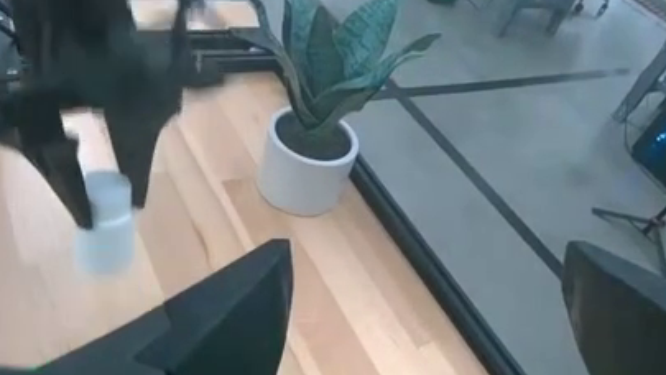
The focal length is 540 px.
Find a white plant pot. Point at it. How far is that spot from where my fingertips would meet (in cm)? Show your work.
Where the fingertips would meet: at (427, 275), depth ≈ 10.9 cm
White plant pot: at (300, 180), depth ≈ 53.6 cm
Ahead = object depth − fingertip depth = 53.6 − 10.9 = 42.7 cm
Right of the fingertips ≈ -8.6 cm
Down from the fingertips ≈ -2.3 cm
Straight-line distance = √(ahead² + right² + down²) = √(42.7² + (-8.6)² + (-2.3)²) = 43.6 cm
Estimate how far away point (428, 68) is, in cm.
292.7
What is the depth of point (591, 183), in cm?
261.4
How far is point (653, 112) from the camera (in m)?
3.202
